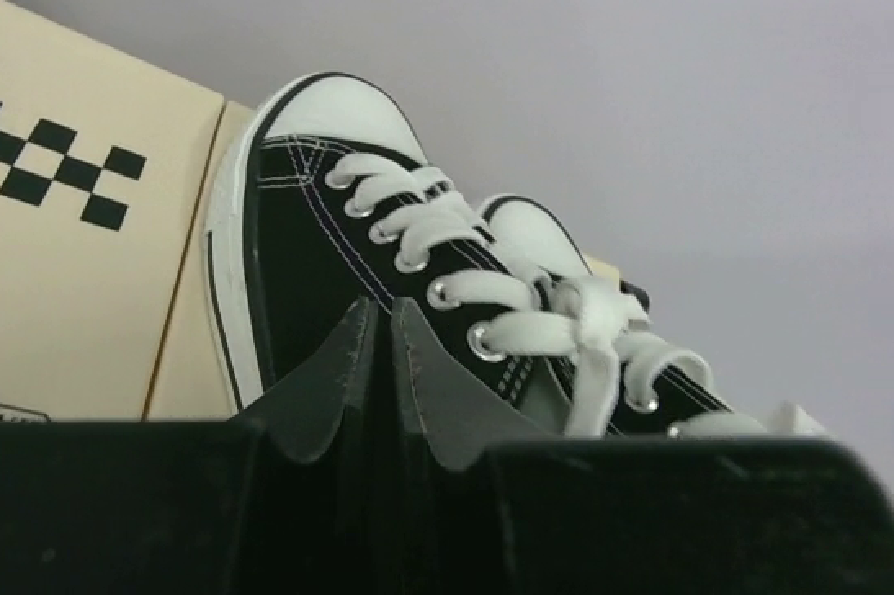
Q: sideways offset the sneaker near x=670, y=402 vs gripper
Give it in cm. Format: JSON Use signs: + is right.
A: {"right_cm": 8.6}
